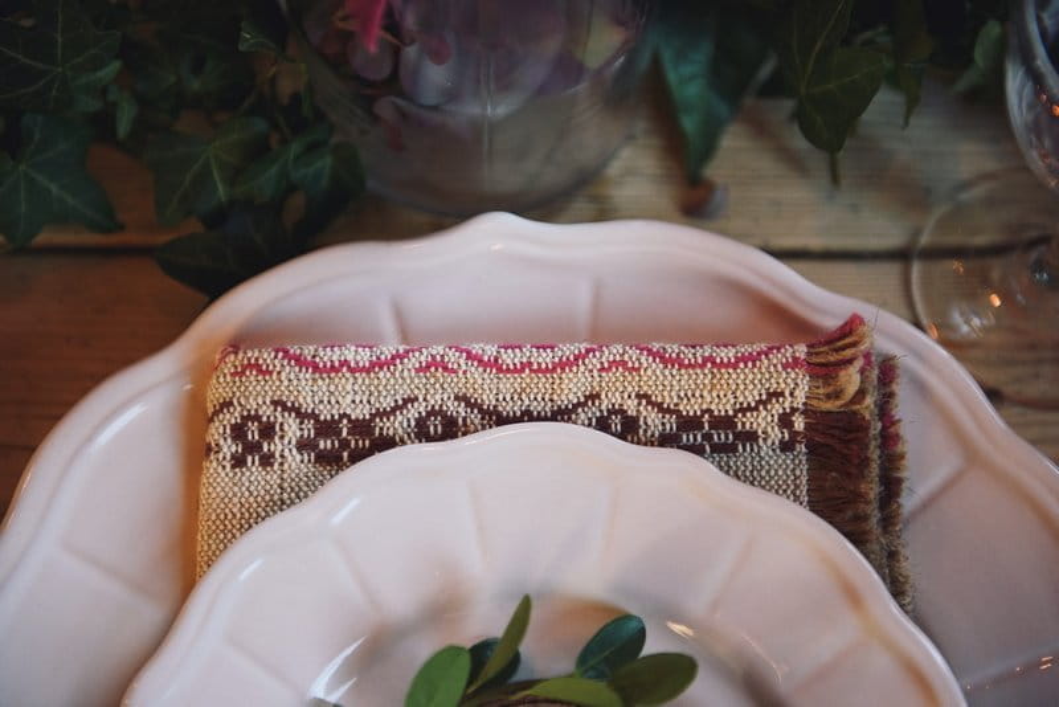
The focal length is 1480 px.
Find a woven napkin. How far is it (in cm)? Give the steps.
Pixel: (584, 384)
Endpoints: (213, 416), (896, 426)
Apparent size = sqrt((896 - 213)^2 + (426 - 416)^2) = 683 px
True size: about 18.0 cm
Distance from the camera = focal length * true size / apparent size = 1480 * 18.0 / 683 = 39.0 cm
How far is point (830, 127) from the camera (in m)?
0.427
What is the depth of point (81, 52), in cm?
40.9
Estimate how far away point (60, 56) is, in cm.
40.9
